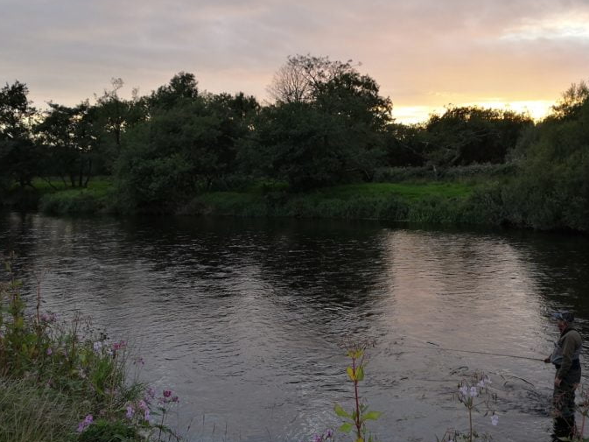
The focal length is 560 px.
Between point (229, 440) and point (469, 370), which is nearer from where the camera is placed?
point (229, 440)

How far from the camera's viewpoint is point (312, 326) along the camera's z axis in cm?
1784

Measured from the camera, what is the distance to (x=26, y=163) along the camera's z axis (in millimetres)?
75401

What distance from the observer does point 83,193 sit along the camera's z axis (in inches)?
2599

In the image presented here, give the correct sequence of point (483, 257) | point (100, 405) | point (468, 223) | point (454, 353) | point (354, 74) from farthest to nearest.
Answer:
1. point (354, 74)
2. point (468, 223)
3. point (483, 257)
4. point (454, 353)
5. point (100, 405)

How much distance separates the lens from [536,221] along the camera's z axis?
38.6 metres

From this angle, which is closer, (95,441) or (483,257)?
(95,441)

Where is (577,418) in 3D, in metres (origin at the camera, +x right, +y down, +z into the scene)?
(6.02, 4.22, 11.50)

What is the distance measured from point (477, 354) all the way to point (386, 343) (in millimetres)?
2592

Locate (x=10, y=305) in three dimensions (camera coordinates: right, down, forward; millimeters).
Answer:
(-4551, 1356, 9537)

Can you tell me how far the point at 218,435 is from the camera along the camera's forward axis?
10.5 meters

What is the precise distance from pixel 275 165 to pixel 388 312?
38.6 m

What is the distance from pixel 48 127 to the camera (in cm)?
7601

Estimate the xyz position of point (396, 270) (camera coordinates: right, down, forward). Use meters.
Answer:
(4.96, 2.37, 26.75)

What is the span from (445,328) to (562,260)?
14314 mm

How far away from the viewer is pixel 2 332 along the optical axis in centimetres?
904

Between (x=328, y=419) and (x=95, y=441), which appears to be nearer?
(x=95, y=441)

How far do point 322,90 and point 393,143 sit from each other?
12.2 meters

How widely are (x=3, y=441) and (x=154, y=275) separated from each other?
2131 centimetres

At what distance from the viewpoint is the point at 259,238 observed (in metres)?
39.8

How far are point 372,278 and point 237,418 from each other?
14.5 metres

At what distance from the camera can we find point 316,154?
56.6 metres

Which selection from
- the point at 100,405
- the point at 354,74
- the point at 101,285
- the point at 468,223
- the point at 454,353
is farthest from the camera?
the point at 354,74
